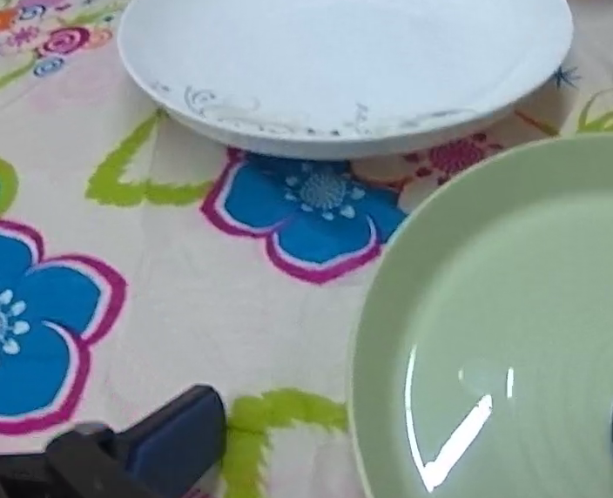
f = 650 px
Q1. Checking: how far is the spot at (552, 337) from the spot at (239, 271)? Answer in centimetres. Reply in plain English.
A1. Somewhere around 9.1 cm.

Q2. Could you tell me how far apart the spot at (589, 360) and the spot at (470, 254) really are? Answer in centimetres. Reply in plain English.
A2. Estimated: 4.6 cm.

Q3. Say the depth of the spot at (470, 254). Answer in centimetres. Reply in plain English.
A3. About 18.2 cm.

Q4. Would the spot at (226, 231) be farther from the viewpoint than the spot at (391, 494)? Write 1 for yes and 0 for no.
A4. 1

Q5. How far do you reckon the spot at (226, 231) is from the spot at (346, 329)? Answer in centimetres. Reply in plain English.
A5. Straight line: 5.3 cm.

